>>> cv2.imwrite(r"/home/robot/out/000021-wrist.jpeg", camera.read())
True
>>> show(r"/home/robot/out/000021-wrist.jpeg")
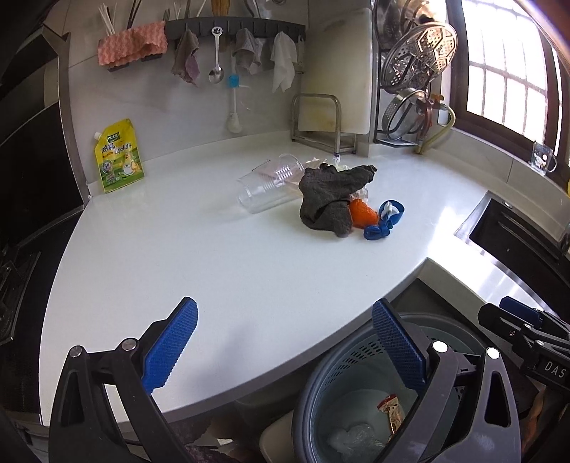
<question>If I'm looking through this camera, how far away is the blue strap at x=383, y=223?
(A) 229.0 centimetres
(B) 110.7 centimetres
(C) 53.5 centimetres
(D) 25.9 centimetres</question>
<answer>(D)</answer>
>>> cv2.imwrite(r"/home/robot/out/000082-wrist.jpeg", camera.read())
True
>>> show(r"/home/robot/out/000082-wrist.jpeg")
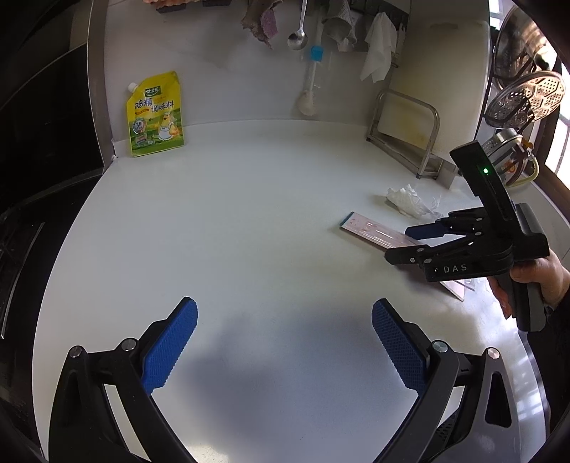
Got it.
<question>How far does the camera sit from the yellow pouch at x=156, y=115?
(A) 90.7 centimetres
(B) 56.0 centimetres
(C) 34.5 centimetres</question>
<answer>(C)</answer>
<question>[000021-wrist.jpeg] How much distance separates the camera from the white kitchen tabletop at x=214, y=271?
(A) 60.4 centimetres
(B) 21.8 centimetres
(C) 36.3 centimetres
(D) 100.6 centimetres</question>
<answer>(B)</answer>
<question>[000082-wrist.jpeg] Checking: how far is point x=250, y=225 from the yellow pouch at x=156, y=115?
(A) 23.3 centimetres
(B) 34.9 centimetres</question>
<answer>(B)</answer>
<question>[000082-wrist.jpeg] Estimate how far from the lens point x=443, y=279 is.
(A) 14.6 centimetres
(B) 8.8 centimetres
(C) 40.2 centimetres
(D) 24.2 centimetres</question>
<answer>(A)</answer>
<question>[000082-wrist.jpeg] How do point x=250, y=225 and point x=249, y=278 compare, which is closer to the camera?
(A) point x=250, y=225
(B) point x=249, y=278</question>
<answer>(B)</answer>
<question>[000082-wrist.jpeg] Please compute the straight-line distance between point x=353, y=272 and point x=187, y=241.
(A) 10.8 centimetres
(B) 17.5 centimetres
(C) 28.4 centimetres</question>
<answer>(B)</answer>
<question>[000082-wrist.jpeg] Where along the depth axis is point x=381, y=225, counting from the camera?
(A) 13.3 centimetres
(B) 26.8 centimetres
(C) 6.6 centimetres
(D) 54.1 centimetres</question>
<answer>(B)</answer>
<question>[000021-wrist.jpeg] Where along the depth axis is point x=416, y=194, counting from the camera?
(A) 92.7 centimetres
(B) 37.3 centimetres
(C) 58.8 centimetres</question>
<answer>(B)</answer>
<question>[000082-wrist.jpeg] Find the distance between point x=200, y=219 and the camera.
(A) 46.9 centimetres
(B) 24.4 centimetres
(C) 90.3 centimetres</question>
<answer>(B)</answer>
